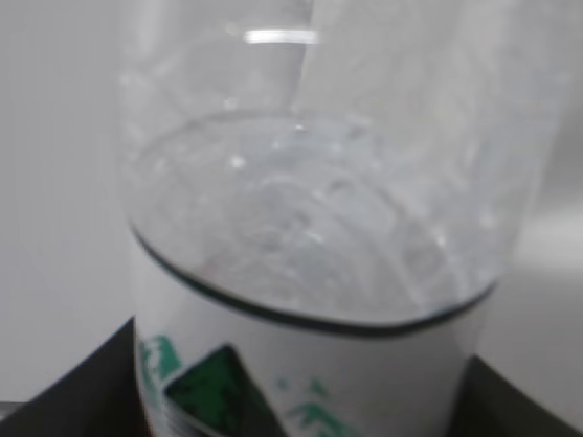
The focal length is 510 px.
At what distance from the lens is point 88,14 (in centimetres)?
31.4

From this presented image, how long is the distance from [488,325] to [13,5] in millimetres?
304

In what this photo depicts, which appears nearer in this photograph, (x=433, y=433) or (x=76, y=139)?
(x=433, y=433)

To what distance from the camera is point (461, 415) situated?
90 millimetres

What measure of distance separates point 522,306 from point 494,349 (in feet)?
0.07

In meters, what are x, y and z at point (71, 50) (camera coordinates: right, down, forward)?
(-0.135, -0.103, 0.311)

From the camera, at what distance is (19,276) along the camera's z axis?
29.6 cm

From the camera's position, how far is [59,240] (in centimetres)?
30.6

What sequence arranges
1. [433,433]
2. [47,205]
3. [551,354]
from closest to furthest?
[433,433]
[551,354]
[47,205]

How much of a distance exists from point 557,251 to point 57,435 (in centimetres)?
16.3

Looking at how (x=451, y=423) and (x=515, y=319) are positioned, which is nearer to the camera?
(x=451, y=423)

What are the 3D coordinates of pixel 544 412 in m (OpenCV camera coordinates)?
(0.040, 0.030, 0.084)

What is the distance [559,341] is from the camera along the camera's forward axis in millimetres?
173

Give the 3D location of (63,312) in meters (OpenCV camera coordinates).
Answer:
(-0.136, 0.056, 0.307)

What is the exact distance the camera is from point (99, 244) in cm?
31.7

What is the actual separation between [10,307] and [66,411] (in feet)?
0.82

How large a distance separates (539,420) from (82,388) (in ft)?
0.23

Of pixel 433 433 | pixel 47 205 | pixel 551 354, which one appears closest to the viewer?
pixel 433 433

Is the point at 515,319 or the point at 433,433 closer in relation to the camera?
the point at 433,433

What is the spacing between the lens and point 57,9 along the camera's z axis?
1.006 ft

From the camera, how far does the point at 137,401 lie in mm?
98

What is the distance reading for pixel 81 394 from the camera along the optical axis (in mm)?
82

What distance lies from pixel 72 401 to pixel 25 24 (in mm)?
288
